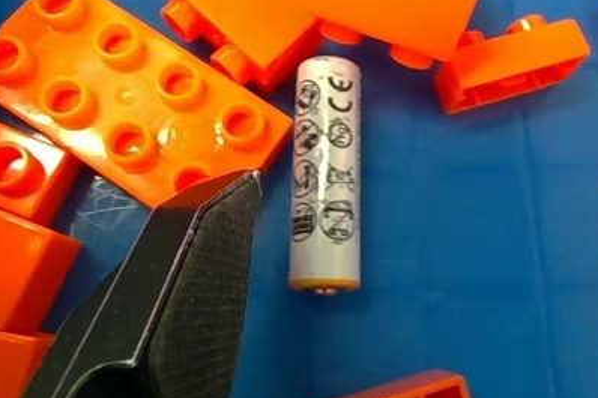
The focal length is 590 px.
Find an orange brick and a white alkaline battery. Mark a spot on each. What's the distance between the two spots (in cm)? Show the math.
Orange brick: at (89, 75), depth: about 11.9 cm
White alkaline battery: at (326, 167), depth: about 11.9 cm
Offset in the image plane: about 5.1 cm
Depth offset = 11.9 - 11.9 = 0.0 cm
Total distance = sqrt(offset in the image plane^2 + depth offset^2) = sqrt(5.1^2 + 0.0^2) = 5.1 cm
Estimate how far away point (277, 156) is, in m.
0.128
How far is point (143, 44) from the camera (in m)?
0.121
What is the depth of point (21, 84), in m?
0.116
